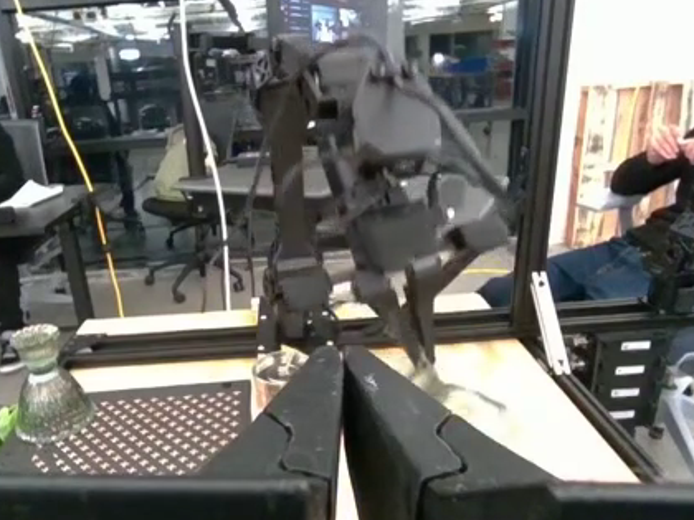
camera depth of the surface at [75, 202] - 6 ft
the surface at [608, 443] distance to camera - 2 ft
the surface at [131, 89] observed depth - 10 ft
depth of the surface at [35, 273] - 10 ft
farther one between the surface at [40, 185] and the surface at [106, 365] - The surface at [40, 185]
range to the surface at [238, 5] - 9 ft
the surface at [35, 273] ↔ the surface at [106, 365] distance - 9 ft
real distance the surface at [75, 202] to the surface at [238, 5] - 5 ft
